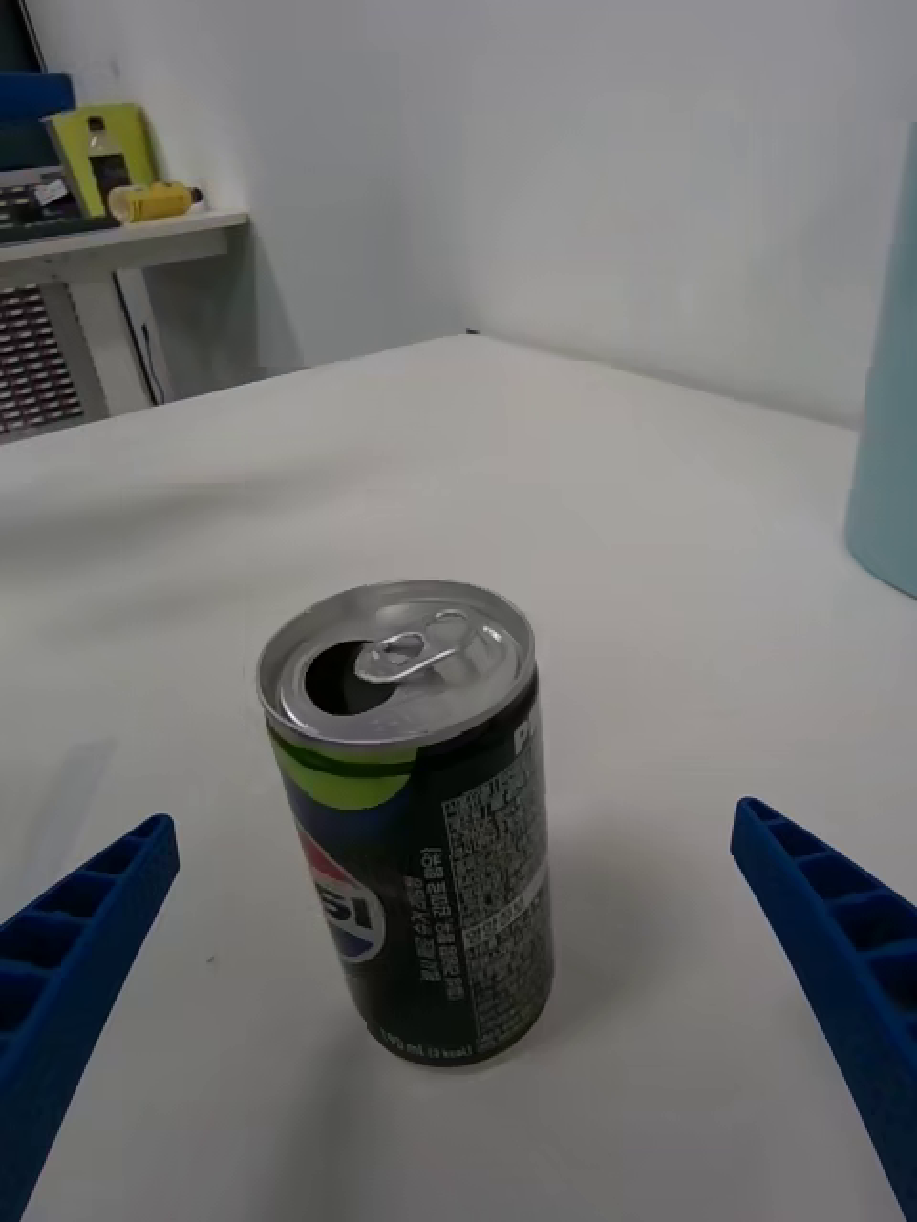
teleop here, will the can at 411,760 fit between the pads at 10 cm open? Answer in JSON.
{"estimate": true}
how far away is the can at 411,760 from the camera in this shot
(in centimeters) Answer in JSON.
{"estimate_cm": 12.2}
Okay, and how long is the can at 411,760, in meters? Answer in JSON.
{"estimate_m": 0.111}
